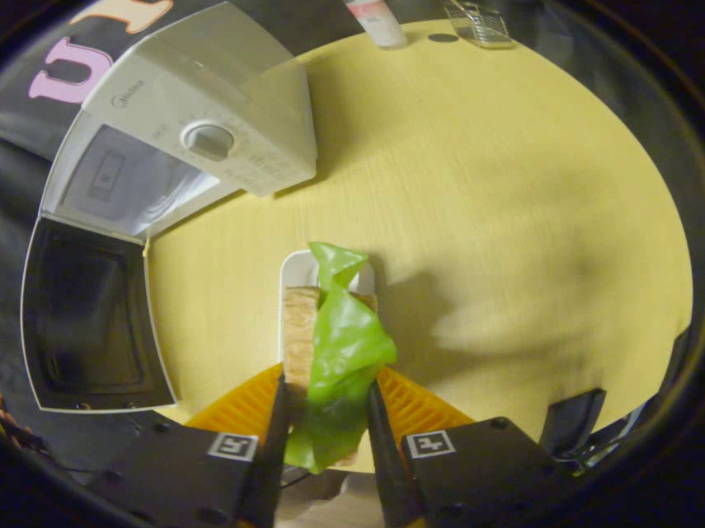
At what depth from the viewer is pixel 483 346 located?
0.19 meters

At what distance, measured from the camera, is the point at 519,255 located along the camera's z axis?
0.20 metres

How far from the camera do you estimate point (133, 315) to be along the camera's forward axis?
314 mm

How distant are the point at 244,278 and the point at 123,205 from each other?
11.46 inches

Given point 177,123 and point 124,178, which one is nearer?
point 177,123

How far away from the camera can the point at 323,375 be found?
0.360 ft

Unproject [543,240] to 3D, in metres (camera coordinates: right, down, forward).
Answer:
(0.173, -0.022, 0.188)

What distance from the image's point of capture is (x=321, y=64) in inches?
13.43

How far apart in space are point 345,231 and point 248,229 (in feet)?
0.44

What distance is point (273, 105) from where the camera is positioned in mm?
202

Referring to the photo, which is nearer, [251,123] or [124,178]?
[251,123]

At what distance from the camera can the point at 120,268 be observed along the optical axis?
1.081 feet

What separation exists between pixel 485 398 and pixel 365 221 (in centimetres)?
22.4

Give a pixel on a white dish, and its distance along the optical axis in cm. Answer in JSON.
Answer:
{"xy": [297, 272], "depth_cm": 23.8}

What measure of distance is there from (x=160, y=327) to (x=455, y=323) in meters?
0.45

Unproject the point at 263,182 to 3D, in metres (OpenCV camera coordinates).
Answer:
(-0.096, -0.103, 0.263)

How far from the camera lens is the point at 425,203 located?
0.779ft

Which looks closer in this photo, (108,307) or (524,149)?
(524,149)
